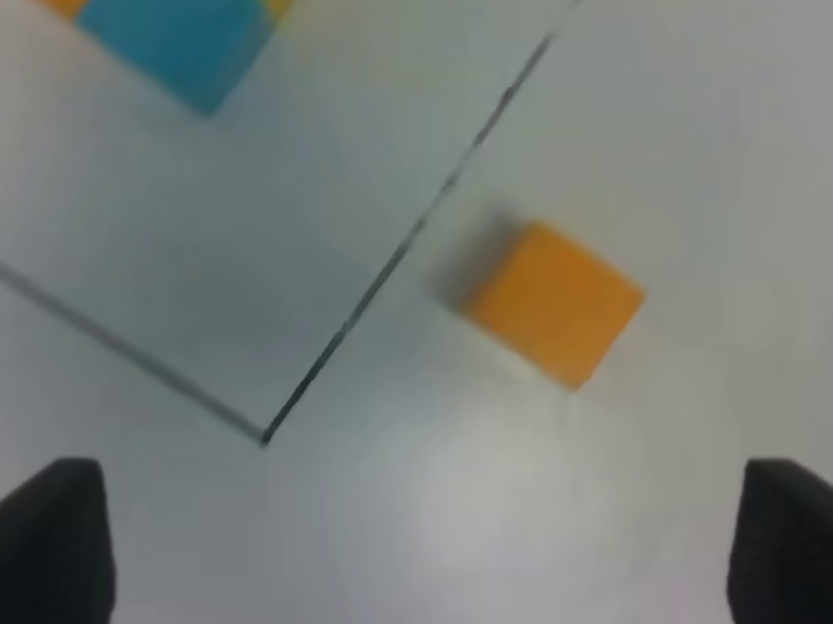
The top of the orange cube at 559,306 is 42 millimeters above the tabletop.
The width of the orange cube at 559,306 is 43 millimeters.
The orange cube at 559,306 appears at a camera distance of 301 millimeters.
